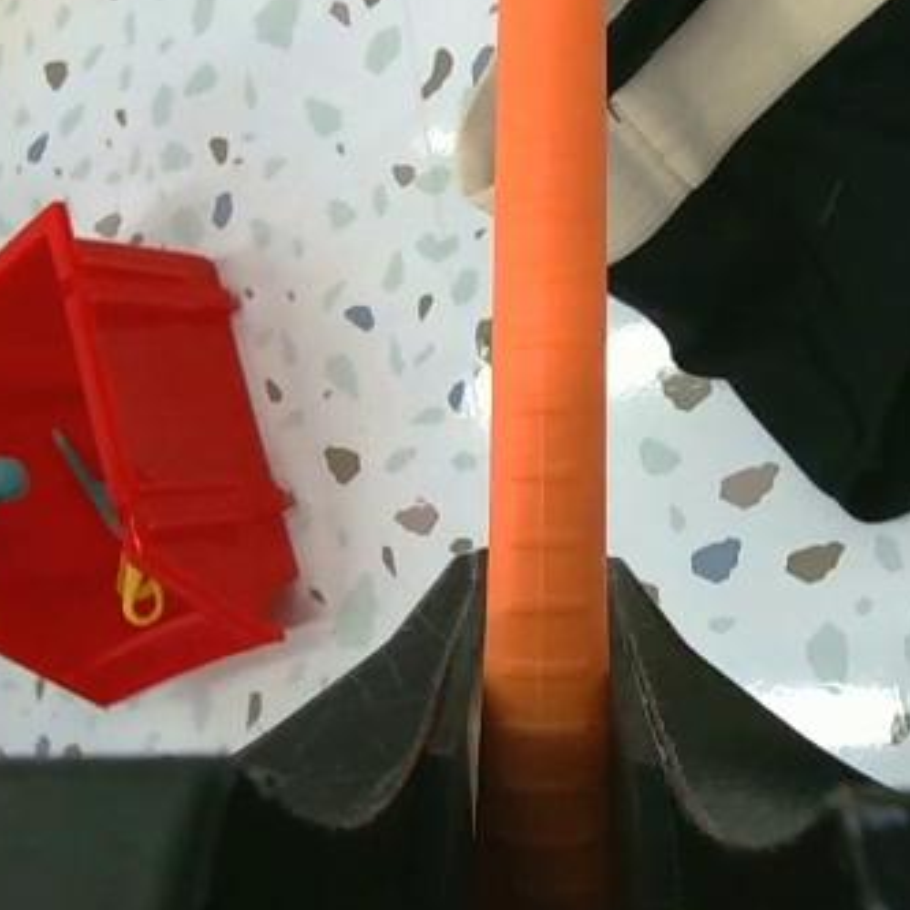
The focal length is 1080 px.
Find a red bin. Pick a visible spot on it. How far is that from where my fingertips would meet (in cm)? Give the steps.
Where the fingertips would meet: at (544, 583), depth ≈ 14.9 cm
Red bin: at (99, 342), depth ≈ 39.5 cm
Forward = object depth − fingertip depth = 39.5 − 14.9 = 24.6 cm
Right of the fingertips ≈ -16.6 cm
Down from the fingertips ≈ -5.9 cm
Total distance = √(forward² + right² + down²) = √(24.6² + (-16.6)² + (-5.9)²) = 30.3 cm
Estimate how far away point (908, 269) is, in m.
0.287
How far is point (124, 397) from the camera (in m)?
0.395
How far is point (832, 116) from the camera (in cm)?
30.0
